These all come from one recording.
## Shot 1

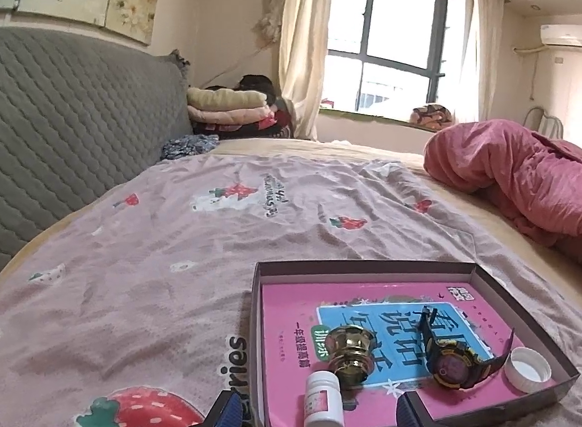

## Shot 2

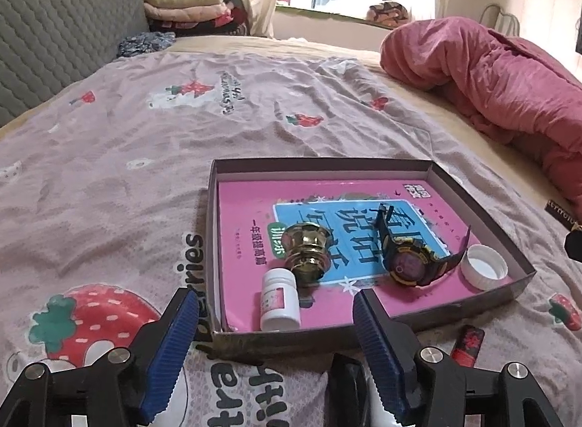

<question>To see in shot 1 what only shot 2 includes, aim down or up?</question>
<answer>down</answer>
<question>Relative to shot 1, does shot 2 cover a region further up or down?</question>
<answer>down</answer>
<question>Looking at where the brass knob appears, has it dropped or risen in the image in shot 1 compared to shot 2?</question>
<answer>dropped</answer>
